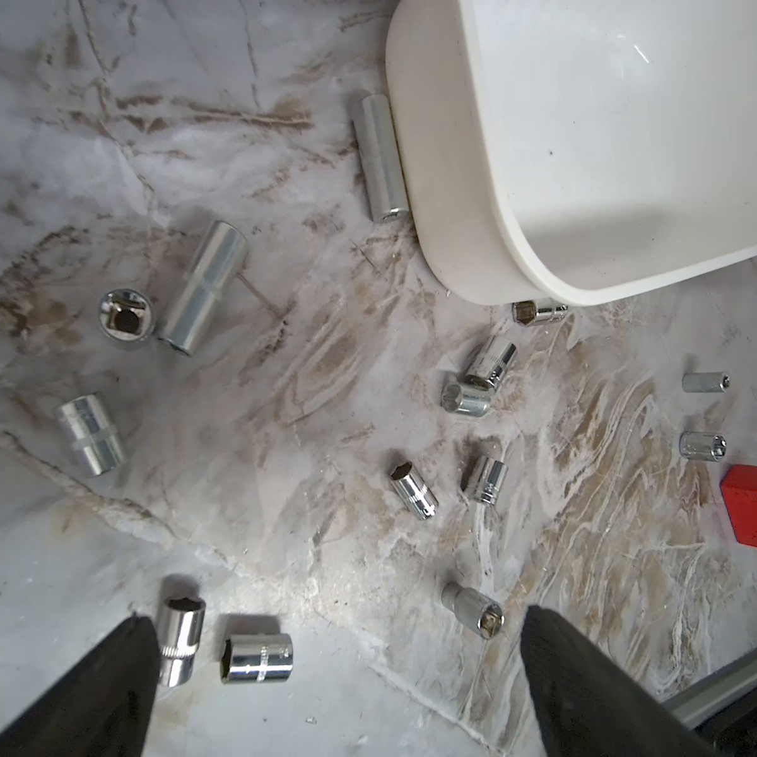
1. Does the short socket at column 413, row 490 lie on the left-hand or right-hand side of the gripper?
right
2. Does the small chrome socket at column 703, row 445 lie on the left-hand or right-hand side of the gripper?
right
3. Determine if the end effector, advanced 5.6 inches along its pointing direction, would still be short of the short socket at column 413, row 490.
no
4. Let me know the depth of the small chrome socket at column 703, row 445.
12.0 inches
